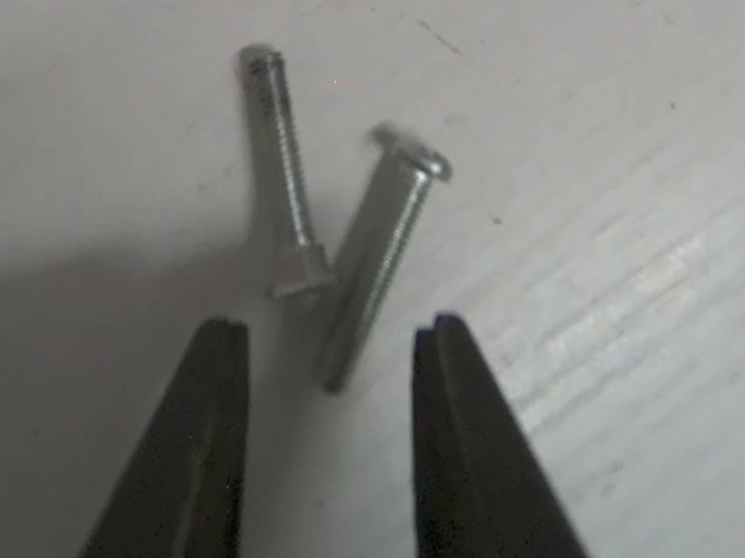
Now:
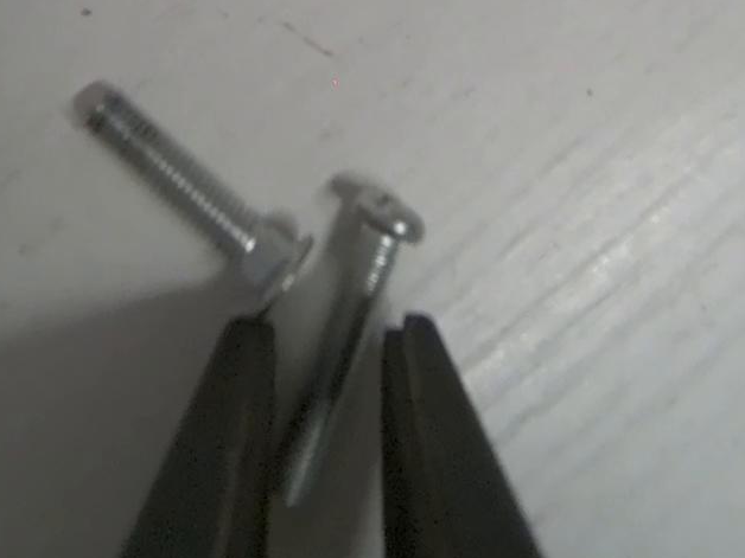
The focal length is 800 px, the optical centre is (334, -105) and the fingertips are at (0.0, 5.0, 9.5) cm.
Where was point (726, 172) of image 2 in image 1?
out of view
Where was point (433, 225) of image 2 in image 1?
[537, 204]
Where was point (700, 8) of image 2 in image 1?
out of view
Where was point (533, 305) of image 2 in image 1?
[618, 281]
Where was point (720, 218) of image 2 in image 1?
out of view
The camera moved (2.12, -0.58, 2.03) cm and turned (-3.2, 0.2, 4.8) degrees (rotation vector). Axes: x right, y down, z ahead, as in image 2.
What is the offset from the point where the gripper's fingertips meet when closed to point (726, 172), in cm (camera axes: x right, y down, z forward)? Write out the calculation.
Match in image 1: out of view, so can't triangulate
Estimated depth ≈ 11.3 cm
Right of the camera ≈ 5.6 cm
Down from the camera ≈ 3.7 cm
From the fingertips = (right, down, depth) - fingertips = (5.6, 3.7, 11.3) - (0.0, 5.0, 9.5) = (5.6, -1.3, 1.8) cm
Between the fingers? no
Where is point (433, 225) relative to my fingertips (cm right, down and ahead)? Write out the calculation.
Match in image 1: (537, 204)
Lens distortion: small
Corrected for the turn = (537, 204) rotated by (3.2, -0.2, -4.8) degrees = (553, 136)
Shift in x = 553 - 433 = 120 px
Pixels from centre = 553 - 334 = 219 px
Depth = (focal length * move right - pixels from centre * move ahead) / shift = (800 * 2.12 - 219 * 2.03) / 120 = (1696 - 444.57) / 120 = 1251.43 / 120 = 10.4 cm
Right of the camera ≈ 1.3 cm
Down from the camera ≈ 4.1 cm
From the fingertips = (right, down, depth) - fingertips = (1.3, 4.1, 10.4) - (0.0, 5.0, 9.5) = (1.3, -0.9, 0.9) cm
Between the fingers? maybe
